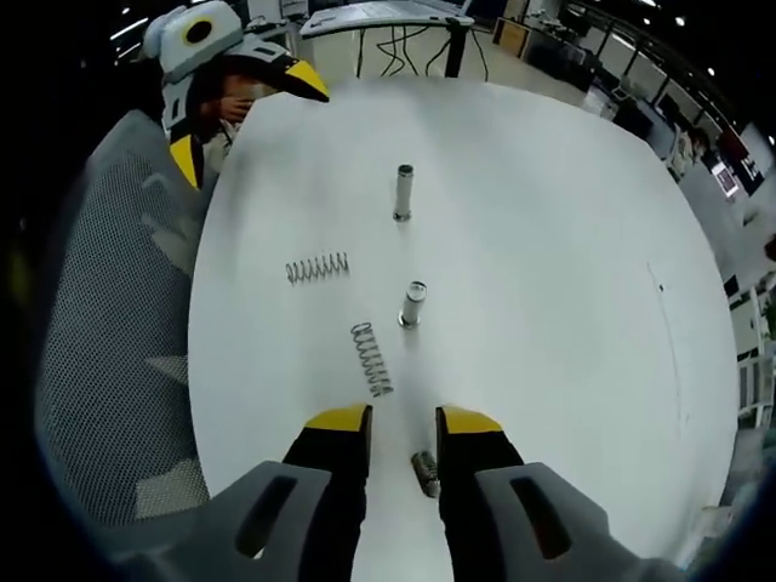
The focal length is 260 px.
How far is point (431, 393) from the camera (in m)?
0.18
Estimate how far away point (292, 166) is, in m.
0.26
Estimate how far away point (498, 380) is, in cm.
18.3
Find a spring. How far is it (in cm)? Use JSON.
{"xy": [367, 348], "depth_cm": 18.8}
